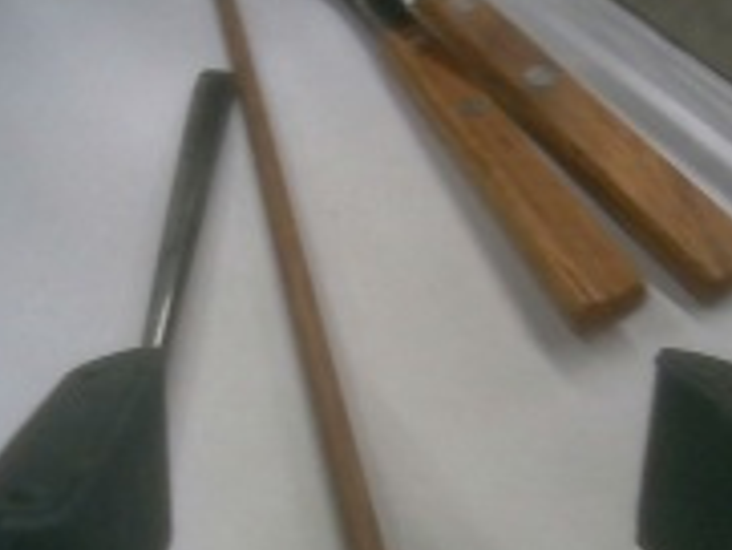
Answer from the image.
how far between the spot at pixel <220, 519> and the brown chopstick at <313, 349>
Tell me briefly.
Answer: The spot at pixel <220, 519> and the brown chopstick at <313, 349> are 4 cm apart.
What's the depth of the spot at pixel <701, 115> in this frame? Tell me briefly.
Answer: Looking through the camera, the spot at pixel <701, 115> is about 22 cm away.
What's the depth to the brown chopstick at <313, 349>? Tell me briefly.
Answer: Looking through the camera, the brown chopstick at <313, 349> is about 18 cm away.
Checking: how far is the spot at pixel <220, 519> from my camera right now? Tell me briefly.
Answer: Relative to the camera, the spot at pixel <220, 519> sits at a depth of 16 cm.
